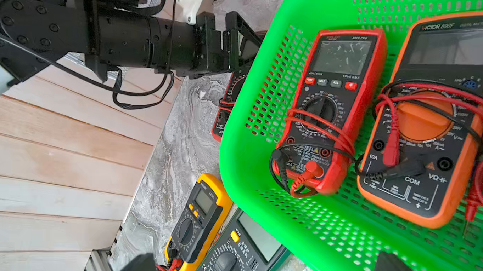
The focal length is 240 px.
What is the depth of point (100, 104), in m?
0.54
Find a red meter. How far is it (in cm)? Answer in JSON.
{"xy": [334, 99], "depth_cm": 24.8}
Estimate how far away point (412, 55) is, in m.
0.23
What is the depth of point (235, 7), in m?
0.55
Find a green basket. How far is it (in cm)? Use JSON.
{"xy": [271, 203], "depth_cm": 22.3}
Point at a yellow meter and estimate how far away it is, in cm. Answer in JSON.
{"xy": [198, 214], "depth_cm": 36.0}
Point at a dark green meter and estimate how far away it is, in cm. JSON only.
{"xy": [235, 269], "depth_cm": 29.4}
